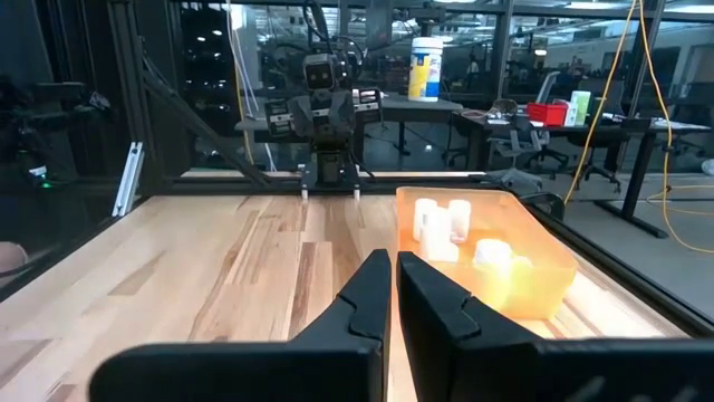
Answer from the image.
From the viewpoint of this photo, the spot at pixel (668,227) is 107.6 in away.
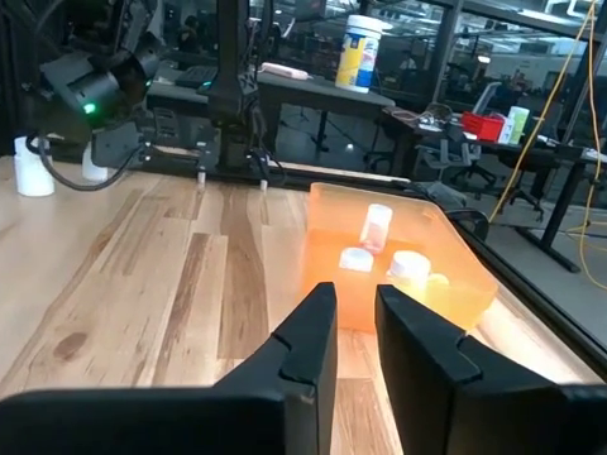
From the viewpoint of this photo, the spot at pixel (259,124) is 28.0 in away.
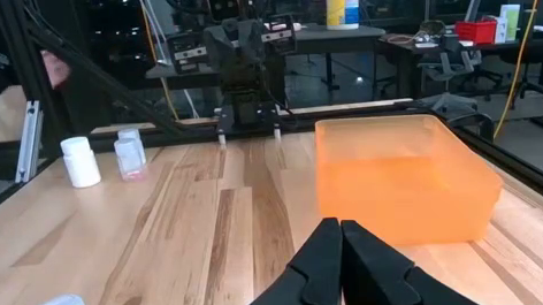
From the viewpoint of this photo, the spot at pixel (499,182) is 13.2 in away.
